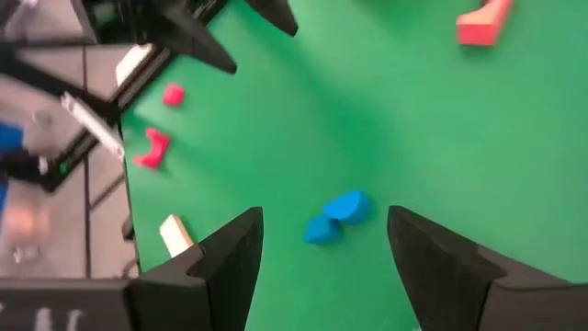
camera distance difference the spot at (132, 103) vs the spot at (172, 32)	16 in
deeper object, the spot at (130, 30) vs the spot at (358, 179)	the spot at (358, 179)
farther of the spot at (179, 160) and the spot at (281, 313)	the spot at (179, 160)
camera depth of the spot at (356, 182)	12 in
